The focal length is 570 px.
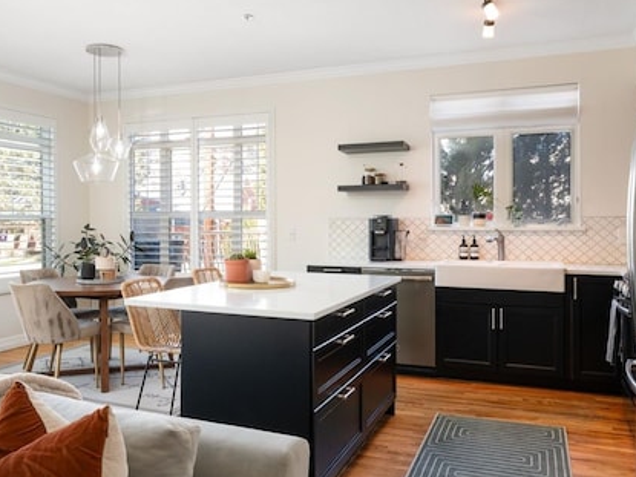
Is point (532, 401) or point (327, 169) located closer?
point (532, 401)

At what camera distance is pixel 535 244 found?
5.10 m

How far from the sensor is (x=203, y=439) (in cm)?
154

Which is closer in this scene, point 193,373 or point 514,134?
point 193,373

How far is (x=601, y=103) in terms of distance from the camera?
488 centimetres

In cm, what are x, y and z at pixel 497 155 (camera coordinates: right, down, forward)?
(160, -75, 525)

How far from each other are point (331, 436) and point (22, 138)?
4777mm

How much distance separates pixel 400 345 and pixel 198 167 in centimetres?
294

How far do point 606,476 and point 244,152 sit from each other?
4285 millimetres

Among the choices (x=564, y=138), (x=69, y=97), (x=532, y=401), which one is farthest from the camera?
(x=69, y=97)

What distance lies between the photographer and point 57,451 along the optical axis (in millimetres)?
1091

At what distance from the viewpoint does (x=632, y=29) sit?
462 cm

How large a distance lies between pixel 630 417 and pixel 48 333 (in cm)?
403

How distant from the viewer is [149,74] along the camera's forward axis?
5743 millimetres

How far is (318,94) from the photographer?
573cm

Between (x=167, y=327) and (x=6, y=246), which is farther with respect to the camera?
(x=6, y=246)

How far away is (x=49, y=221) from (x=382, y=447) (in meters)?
4.52

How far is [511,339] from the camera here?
460cm

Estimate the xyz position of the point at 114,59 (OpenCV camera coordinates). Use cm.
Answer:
(-192, -168, 520)

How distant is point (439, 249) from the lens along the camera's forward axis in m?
5.35

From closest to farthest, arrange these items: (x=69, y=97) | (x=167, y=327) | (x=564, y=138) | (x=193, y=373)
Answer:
(x=193, y=373) → (x=167, y=327) → (x=564, y=138) → (x=69, y=97)

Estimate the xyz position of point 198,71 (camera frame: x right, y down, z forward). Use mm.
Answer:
(-1214, -1693, 5672)

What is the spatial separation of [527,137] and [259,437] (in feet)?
14.4
